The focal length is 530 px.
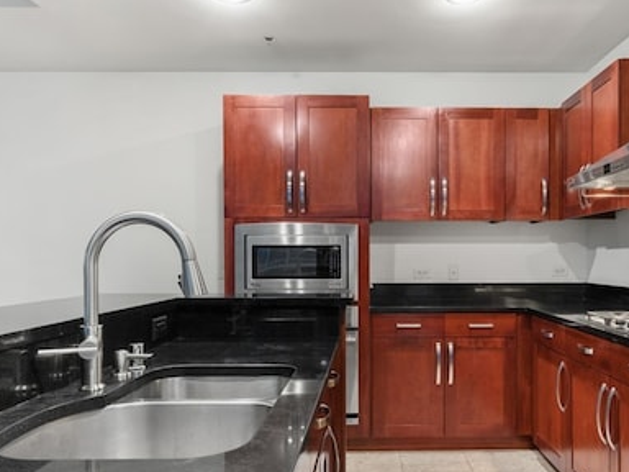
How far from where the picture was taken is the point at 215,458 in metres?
0.85

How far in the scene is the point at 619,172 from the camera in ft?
7.02

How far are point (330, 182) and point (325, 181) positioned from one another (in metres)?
0.03

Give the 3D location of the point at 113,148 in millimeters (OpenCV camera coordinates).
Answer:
(-1493, -663, 4219)

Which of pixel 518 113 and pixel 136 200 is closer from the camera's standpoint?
pixel 518 113

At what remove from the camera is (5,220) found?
4315 mm

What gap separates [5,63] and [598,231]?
4.46 m

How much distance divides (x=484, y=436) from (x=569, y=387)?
84 cm

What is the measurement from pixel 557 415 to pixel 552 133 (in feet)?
6.05

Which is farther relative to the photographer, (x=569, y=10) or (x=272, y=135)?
(x=272, y=135)

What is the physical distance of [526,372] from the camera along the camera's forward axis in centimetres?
317

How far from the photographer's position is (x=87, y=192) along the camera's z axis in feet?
13.9

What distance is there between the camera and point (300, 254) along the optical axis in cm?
339

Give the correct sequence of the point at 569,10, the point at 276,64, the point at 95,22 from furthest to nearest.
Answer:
the point at 276,64 → the point at 95,22 → the point at 569,10

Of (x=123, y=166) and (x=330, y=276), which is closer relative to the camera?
(x=330, y=276)

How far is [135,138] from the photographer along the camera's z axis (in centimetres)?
420

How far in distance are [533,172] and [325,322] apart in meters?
2.14

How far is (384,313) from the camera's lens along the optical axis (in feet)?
10.9

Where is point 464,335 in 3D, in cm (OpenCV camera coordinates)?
(95, 63, 323)

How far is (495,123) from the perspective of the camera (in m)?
3.45

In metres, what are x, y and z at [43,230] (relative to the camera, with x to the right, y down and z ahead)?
(-2.02, -0.04, 4.28)

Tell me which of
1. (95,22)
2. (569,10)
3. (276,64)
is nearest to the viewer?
(569,10)

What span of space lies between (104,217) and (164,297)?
2.26m
